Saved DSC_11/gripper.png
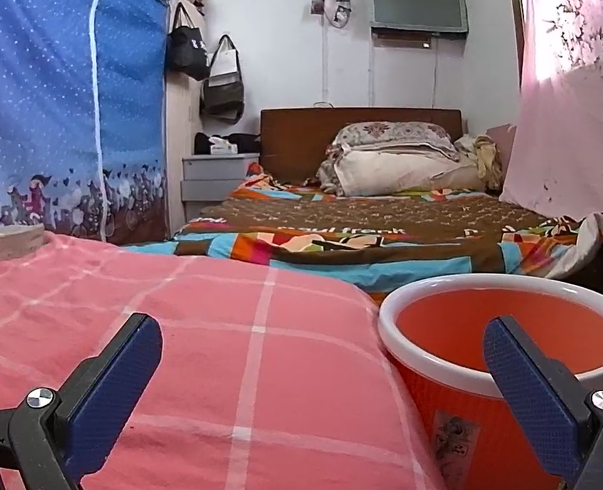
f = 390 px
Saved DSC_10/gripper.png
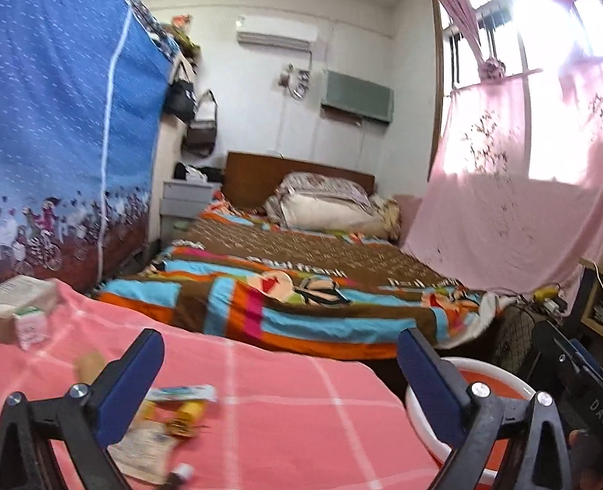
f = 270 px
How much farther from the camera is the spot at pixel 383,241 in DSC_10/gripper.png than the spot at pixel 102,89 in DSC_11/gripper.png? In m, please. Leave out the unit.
0.72

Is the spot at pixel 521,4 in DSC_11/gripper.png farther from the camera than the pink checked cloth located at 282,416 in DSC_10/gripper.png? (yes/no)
Yes.

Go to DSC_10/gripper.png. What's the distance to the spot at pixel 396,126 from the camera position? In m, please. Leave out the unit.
2.33

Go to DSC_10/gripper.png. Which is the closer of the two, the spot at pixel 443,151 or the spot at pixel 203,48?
spot at pixel 443,151

